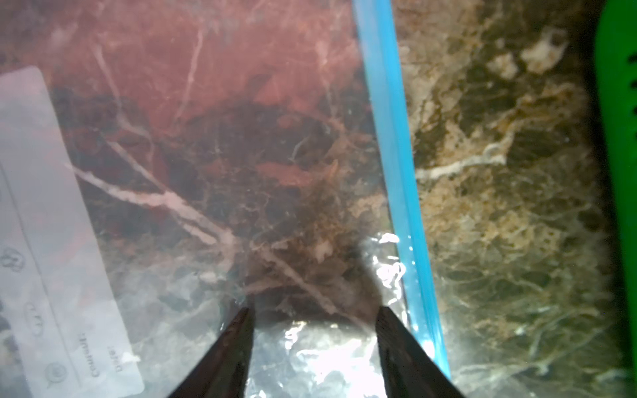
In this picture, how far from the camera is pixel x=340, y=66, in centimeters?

From the lens, pixel x=340, y=66 is about 8.5 cm away.

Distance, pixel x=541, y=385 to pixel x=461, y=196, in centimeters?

The straight-line distance between pixel x=541, y=385 and pixel x=461, y=196 is 8.7 cm.

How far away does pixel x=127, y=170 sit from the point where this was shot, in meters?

The distance between the lens and pixel x=127, y=170 is 0.093 m.

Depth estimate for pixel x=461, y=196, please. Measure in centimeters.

From the viewpoint of this photo, pixel x=461, y=196 is 8.9 cm away.

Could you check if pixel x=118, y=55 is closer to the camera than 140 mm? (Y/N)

Y.

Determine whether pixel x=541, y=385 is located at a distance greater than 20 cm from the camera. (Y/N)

N.

